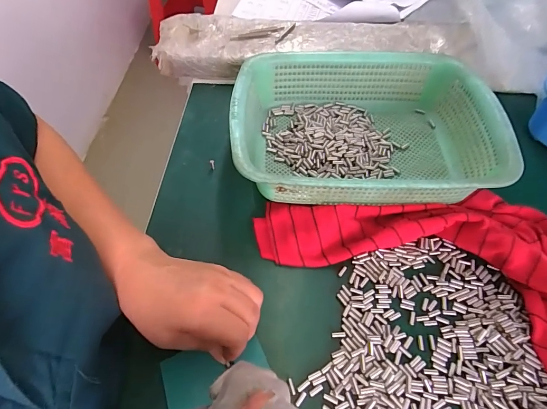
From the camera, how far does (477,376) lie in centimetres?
30.5

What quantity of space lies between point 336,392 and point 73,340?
0.22 m

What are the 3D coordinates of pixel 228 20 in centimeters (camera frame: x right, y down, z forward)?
(-7.2, -29.3, 53.4)

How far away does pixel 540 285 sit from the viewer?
12.70 inches

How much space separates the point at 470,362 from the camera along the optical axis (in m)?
0.31

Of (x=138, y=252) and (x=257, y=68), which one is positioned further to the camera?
(x=257, y=68)

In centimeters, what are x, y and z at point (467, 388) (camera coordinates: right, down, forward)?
(17.2, 16.4, 30.0)

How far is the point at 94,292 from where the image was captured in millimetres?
229

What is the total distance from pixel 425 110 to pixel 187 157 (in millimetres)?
332

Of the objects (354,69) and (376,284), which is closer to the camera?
(376,284)

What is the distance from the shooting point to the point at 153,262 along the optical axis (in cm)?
29.6

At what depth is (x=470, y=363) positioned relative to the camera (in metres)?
0.31

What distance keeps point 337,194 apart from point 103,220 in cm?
23.1

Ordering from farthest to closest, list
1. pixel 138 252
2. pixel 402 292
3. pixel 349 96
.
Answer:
pixel 349 96 > pixel 402 292 > pixel 138 252

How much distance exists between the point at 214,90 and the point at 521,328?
1.543 feet

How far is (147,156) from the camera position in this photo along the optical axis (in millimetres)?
1688

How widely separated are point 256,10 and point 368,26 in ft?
0.72

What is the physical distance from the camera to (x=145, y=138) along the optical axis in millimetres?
1676

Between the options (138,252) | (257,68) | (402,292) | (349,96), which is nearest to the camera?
(138,252)

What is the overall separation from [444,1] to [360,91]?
1.142 ft

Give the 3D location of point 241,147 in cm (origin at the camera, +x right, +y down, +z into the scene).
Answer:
(-3.3, -5.8, 34.2)

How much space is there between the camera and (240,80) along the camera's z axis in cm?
40.0

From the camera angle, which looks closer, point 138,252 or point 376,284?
point 138,252
